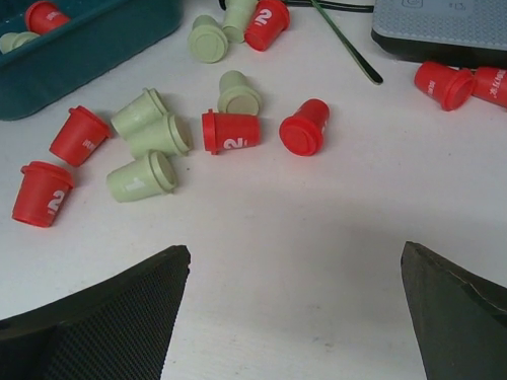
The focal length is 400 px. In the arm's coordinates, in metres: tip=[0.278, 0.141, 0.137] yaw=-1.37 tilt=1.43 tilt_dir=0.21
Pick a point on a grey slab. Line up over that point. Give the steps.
Grey slab: pixel (475, 13)
Going straight down, the gripper lands at: (297, 338)
Error right in the picture ≈ 0.154 m
Error up in the picture ≈ 0.254 m
Picture right, in the arm's axes = (cos(yaw), sin(yaw)) = (cos(-1.37), sin(-1.37)) = (0.199, -0.980)
Picture up, in the arm's axes = (-sin(yaw), cos(yaw)) = (0.980, 0.199)
Move = error right · picture right + error up · picture up = 0.154 · (0.199, -0.980) + 0.254 · (0.980, 0.199) = (0.280, -0.100) m
Target = tip + move = (0.278, 0.141) + (0.280, -0.100) = (0.558, 0.041) m
Length of the move = √(0.280² + (-0.100)²) = 0.297 m
Lined up already (within 0.02 m)? 0.297 ≥ 0.02, so no
